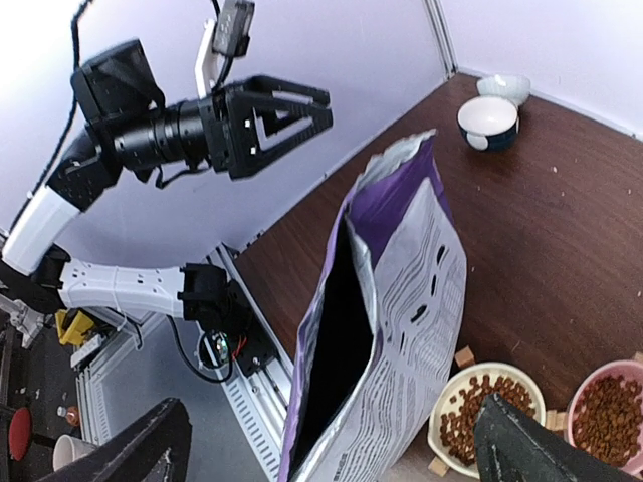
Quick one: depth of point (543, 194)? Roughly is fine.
about 47 centimetres
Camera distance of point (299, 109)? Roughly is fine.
about 24 centimetres
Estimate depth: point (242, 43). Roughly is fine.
about 25 centimetres
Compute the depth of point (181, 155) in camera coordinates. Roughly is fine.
about 28 centimetres
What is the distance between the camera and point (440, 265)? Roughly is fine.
about 28 centimetres
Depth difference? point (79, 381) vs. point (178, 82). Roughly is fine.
about 19 centimetres
